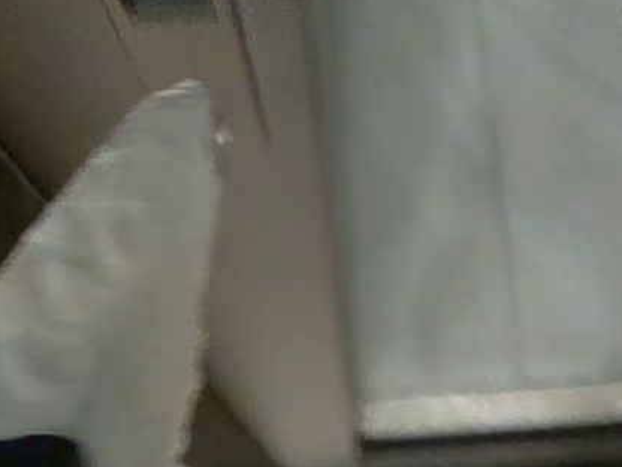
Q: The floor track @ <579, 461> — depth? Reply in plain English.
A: The floor track @ <579, 461> sits about 120 centimeters away.
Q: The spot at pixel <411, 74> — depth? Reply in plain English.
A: The spot at pixel <411, 74> sits about 139 centimeters away.
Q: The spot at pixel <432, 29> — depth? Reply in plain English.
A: The spot at pixel <432, 29> sits about 141 centimeters away.
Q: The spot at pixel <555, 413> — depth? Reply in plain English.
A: The spot at pixel <555, 413> sits about 123 centimeters away.
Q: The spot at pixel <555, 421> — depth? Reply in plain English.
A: The spot at pixel <555, 421> sits about 123 centimeters away.
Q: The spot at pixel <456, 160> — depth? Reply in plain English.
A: The spot at pixel <456, 160> sits about 136 centimeters away.
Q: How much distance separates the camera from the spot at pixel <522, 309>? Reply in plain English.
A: Estimated at 130 centimeters.
